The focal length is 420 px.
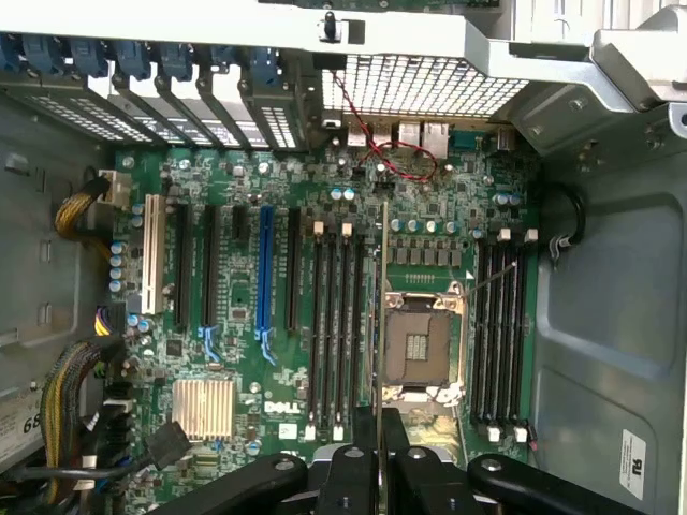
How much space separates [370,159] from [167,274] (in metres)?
0.17

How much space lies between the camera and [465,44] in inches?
6.65

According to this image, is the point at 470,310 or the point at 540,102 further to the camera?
the point at 470,310

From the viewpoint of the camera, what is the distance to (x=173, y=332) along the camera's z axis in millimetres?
317

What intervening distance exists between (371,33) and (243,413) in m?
0.27

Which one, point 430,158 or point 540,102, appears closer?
point 540,102

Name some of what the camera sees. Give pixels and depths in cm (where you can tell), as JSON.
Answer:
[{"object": "socket", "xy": [421, 342], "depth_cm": 32.2}, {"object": "ram", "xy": [382, 279]}]

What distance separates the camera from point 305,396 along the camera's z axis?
318 mm

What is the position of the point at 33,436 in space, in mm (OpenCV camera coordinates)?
(-187, 105, 253)

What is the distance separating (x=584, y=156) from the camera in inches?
10.04

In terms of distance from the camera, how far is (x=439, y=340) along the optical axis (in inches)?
12.66

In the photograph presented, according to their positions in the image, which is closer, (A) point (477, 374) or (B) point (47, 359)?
(B) point (47, 359)

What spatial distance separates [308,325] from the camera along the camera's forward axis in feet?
1.05

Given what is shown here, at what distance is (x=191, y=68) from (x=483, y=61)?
0.14 meters

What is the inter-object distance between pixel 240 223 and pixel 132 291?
0.319 ft

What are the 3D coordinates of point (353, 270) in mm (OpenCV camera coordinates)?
(8, 6, 319)

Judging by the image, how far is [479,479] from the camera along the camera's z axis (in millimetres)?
90

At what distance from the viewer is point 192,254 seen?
317 millimetres
